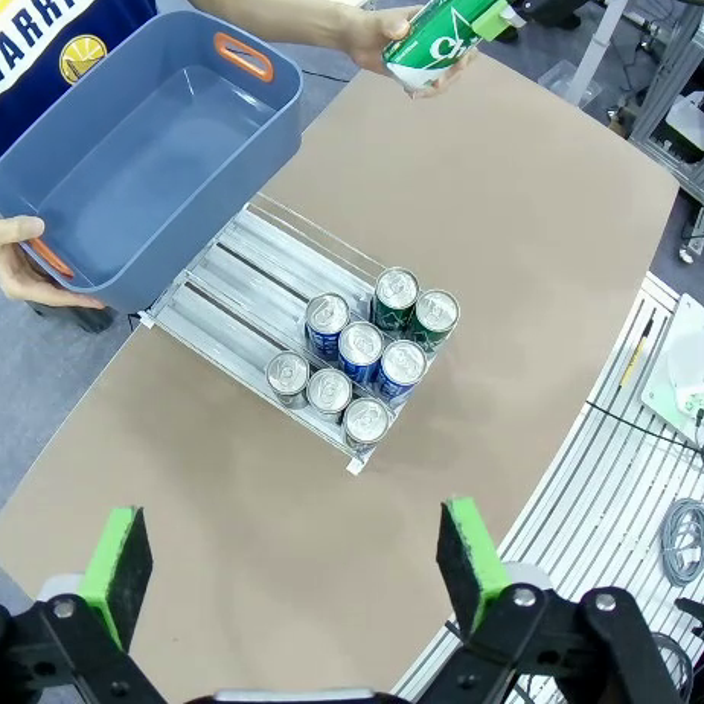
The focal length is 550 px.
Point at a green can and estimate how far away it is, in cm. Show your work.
Position in the image: (436, 308)
Edge pixels: (415, 311), (453, 330)
Apparent size = sqrt((453 - 415)**2 + (330 - 311)**2) = 42 px
True size ~ 4.9 cm
Depth = focal length * true size / apparent size = 550 * 4.9 / 42 = 64.2 cm
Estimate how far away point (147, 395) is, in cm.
76.1
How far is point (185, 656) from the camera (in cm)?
65.8
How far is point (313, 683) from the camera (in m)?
0.638
